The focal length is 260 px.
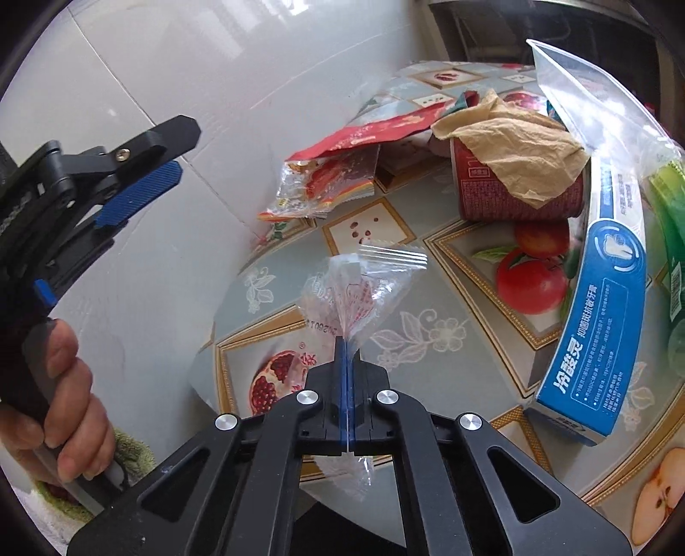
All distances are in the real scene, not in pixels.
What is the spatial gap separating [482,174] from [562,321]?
0.330 ft

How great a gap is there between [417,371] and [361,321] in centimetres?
5.4

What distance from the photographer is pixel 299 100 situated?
32.7 cm

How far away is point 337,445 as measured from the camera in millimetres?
67

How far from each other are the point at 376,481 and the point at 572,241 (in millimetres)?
201

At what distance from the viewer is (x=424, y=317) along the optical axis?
161 millimetres

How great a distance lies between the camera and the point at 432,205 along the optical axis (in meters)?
0.210

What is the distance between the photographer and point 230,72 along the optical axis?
22.8 cm

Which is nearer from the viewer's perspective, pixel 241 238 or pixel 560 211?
pixel 560 211

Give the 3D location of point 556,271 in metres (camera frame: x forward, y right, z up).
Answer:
(0.133, 0.135, 0.006)

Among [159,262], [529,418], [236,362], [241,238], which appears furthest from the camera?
[241,238]

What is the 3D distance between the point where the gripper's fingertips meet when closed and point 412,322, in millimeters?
52

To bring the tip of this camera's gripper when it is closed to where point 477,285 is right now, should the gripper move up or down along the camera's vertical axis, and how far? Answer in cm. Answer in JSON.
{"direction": "up", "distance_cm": 3.4}

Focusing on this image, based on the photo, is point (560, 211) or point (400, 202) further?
point (400, 202)

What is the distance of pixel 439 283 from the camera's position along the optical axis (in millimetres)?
169

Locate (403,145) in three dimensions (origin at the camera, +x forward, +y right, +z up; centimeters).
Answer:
(28.2, 6.3, 16.4)

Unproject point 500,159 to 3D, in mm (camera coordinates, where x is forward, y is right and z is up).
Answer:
(123, 87, 71)

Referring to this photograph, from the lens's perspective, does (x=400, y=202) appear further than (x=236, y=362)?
Yes

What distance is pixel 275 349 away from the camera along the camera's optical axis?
19.4cm

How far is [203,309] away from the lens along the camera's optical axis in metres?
0.278

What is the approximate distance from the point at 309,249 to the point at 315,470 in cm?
18.4

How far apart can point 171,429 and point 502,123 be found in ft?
1.477

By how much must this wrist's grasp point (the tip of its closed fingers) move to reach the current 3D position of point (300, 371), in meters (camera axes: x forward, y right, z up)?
(0.045, -0.036, -0.026)

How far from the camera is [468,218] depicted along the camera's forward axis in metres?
0.165

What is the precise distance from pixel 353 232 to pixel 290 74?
29.6cm

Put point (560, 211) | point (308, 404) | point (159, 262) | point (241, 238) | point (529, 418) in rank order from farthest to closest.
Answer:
point (241, 238)
point (159, 262)
point (560, 211)
point (529, 418)
point (308, 404)

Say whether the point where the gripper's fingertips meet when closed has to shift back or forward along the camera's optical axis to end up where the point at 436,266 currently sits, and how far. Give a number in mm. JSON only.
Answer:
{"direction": "forward", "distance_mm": 48}
